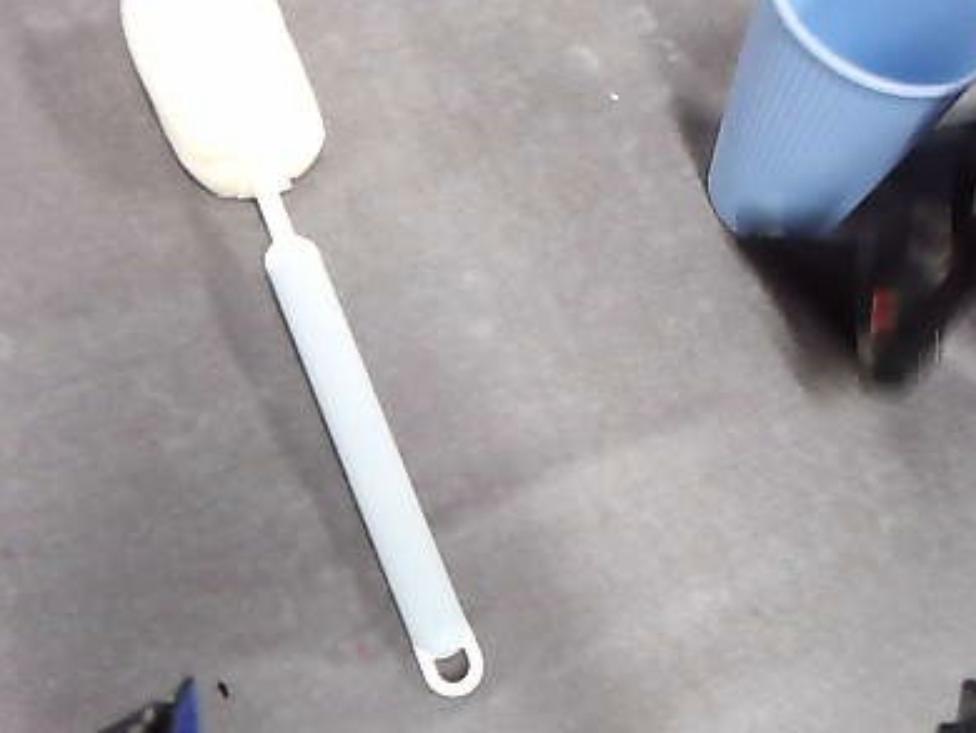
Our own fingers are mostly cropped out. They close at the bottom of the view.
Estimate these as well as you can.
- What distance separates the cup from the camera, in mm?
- About 366 millimeters.
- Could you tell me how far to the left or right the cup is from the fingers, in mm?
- 86 millimeters to the right.
